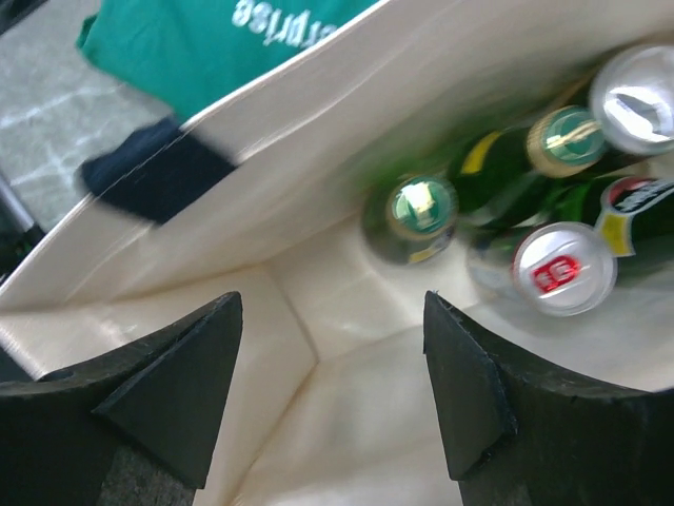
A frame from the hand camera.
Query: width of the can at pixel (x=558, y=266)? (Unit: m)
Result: 0.047
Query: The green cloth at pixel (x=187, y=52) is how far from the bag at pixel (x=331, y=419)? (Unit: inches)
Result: 11.7
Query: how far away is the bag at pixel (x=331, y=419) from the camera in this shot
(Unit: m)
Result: 0.249
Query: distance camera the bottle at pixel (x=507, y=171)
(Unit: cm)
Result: 22.8
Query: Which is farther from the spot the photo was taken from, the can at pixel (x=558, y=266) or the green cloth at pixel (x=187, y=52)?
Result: green cloth
